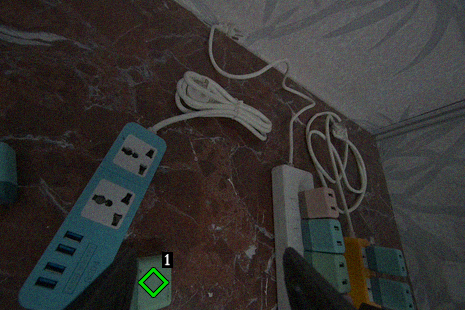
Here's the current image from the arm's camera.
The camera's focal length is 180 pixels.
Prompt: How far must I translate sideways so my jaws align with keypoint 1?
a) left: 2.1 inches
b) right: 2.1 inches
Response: a

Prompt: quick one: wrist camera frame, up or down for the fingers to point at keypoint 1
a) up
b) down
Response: b

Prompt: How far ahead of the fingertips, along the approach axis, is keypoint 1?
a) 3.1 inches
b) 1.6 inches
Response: b

